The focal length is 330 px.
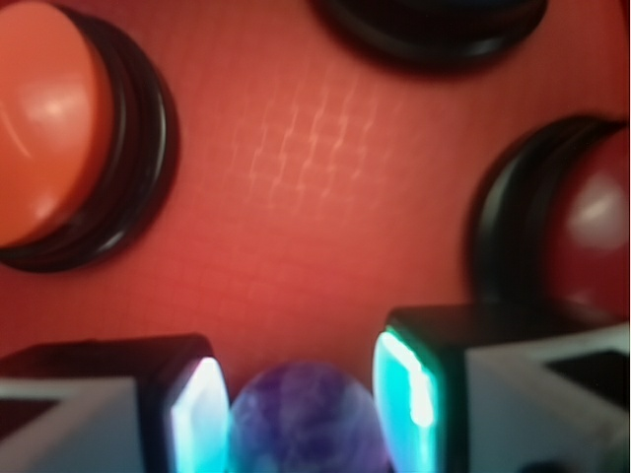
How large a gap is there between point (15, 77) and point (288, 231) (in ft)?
0.28

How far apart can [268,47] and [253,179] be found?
44 mm

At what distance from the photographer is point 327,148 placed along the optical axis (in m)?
0.10

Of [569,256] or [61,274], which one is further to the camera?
[61,274]

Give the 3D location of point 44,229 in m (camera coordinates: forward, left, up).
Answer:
(0.080, 0.066, 0.003)

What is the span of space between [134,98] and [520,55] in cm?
12.3

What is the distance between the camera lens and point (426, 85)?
103 mm

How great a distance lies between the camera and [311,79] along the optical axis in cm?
10.4

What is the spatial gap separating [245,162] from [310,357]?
67mm

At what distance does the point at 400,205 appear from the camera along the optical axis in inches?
4.08

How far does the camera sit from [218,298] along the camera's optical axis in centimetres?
10.6

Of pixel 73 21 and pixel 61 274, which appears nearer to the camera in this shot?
pixel 73 21

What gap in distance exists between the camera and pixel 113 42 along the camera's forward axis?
0.293ft

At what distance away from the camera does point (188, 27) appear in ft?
0.35

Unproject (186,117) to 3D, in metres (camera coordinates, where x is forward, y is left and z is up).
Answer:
(0.106, 0.037, 0.041)

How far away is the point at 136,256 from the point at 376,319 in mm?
82

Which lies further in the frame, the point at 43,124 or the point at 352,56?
the point at 352,56

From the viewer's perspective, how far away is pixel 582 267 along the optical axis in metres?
0.07

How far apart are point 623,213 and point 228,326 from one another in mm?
115

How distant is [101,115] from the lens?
0.255 feet

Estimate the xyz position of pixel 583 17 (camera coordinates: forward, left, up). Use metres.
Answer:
(0.101, -0.103, 0.082)
